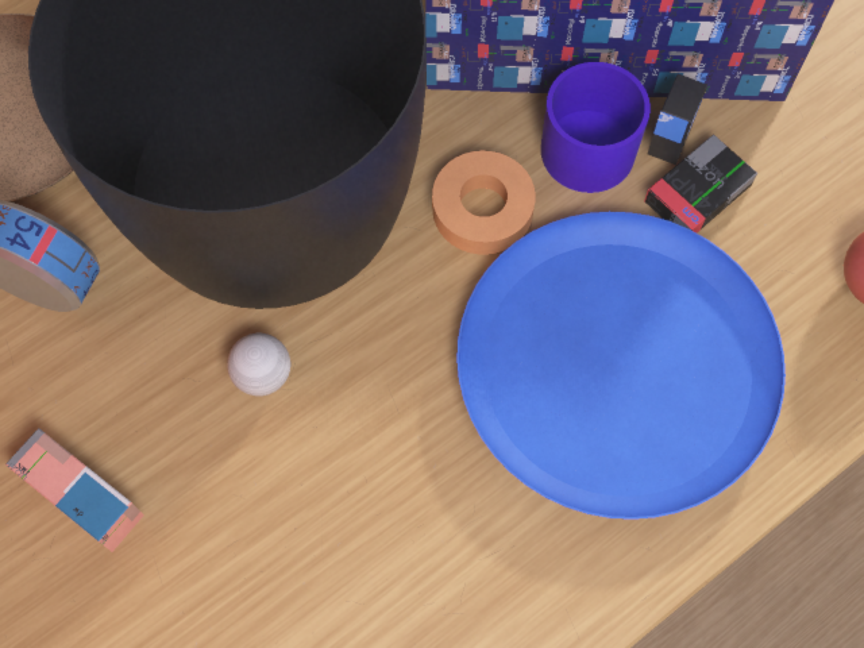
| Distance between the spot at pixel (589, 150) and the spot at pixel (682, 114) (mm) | 68 |
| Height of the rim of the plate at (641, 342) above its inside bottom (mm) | 14 |
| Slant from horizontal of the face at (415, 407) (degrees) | 0 |
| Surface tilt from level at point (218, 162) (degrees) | 0 |
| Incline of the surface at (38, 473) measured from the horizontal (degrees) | 0 |
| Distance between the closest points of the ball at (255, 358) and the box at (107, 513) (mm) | 95 |
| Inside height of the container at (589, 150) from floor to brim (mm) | 54 |
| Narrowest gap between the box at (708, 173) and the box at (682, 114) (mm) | 5 |
